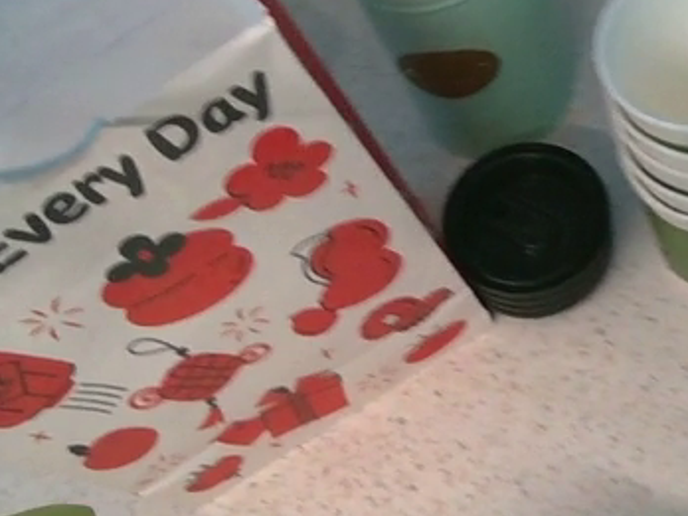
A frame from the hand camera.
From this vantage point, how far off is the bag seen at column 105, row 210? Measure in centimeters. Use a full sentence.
The distance from the camera to the bag seen at column 105, row 210 comes out to 26.7 centimeters.
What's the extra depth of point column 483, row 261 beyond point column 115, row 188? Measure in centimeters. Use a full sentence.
The additional distance from the camera to point column 483, row 261, beyond point column 115, row 188, is 14.9 centimeters.
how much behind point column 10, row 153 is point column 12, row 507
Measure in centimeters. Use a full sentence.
How much farther point column 12, row 507 is than point column 10, row 153 from the camera: 17.6 centimeters.
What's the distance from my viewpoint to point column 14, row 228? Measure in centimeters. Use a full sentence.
Measured from the camera, point column 14, row 228 is 25.8 centimeters away.
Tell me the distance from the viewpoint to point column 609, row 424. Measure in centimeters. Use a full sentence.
Point column 609, row 424 has a depth from the camera of 39.2 centimeters.
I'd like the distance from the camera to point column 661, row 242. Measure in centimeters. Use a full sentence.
Seen from the camera, point column 661, row 242 lies at a depth of 37.4 centimeters.
